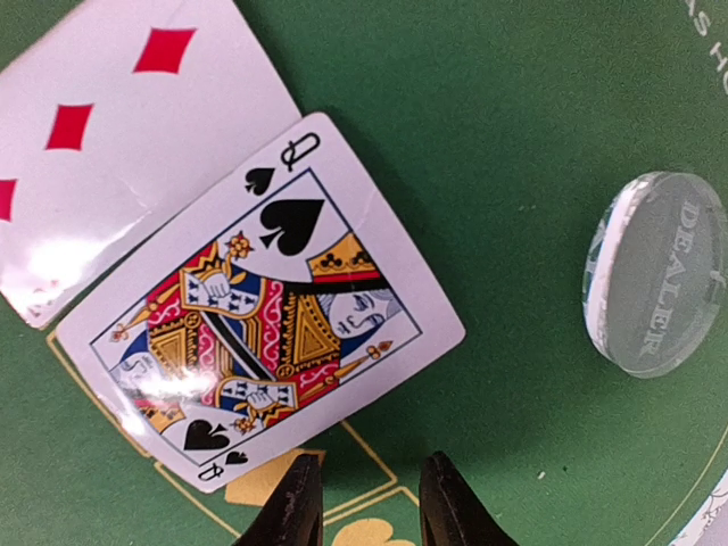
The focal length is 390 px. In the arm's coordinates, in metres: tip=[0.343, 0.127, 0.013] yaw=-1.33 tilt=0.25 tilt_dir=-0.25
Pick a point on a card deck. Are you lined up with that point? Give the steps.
Card deck: pixel (284, 302)
Going straight down, the gripper lands at: (370, 465)
Error right in the image ≈ -0.017 m
Error up in the image ≈ 0.048 m
Image right, in the arm's axes = (cos(yaw), sin(yaw)) = (cos(-1.33), sin(-1.33)) = (0.238, -0.971)
Image up, in the arm's axes = (-sin(yaw), cos(yaw)) = (0.971, 0.238)
Move = error right × image right + error up × image up = -0.017 × (0.238, -0.971) + 0.048 × (0.971, 0.238) = (0.043, 0.028) m
New position = tip + move = (0.343, 0.127) + (0.043, 0.028) = (0.386, 0.155) m
Length of the move = √(0.043² + 0.028²) = 0.051 m
Lined up (within 0.02 m)? 0.051 ≥ 0.02, so no
